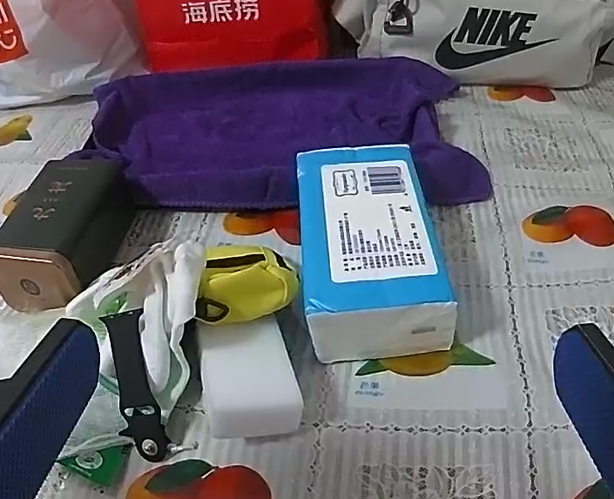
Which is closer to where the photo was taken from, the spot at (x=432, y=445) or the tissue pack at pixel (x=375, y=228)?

The spot at (x=432, y=445) is nearer.

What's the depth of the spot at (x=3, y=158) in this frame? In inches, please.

I'd say 21.7 inches.

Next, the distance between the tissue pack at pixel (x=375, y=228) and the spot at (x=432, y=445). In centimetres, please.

Around 14.1 centimetres.

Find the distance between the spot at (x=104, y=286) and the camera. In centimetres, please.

30.9 centimetres, roughly.

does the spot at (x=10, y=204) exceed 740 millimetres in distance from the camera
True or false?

false

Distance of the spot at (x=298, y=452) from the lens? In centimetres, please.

It's 29.8 centimetres away.

